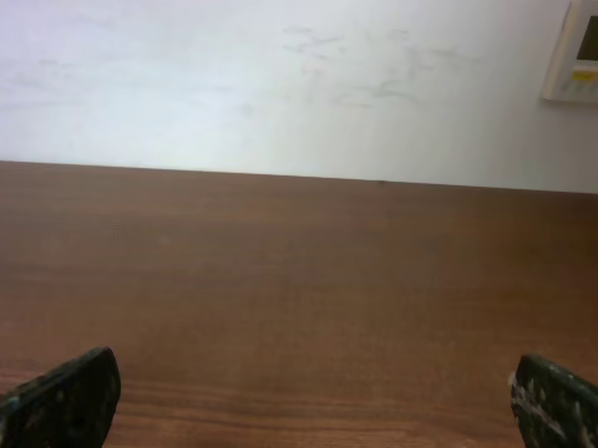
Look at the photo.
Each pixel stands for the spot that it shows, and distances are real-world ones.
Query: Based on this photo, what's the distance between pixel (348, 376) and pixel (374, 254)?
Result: 173 millimeters
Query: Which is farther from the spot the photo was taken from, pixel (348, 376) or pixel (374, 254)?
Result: pixel (374, 254)
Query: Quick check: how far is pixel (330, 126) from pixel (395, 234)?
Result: 199 millimeters
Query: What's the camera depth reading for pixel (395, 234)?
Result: 488 millimeters
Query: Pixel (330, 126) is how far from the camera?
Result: 589 millimeters
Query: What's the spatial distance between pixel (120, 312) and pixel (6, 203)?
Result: 285 millimeters
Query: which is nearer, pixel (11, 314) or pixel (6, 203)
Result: pixel (11, 314)
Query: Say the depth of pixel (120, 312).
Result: 355 millimeters
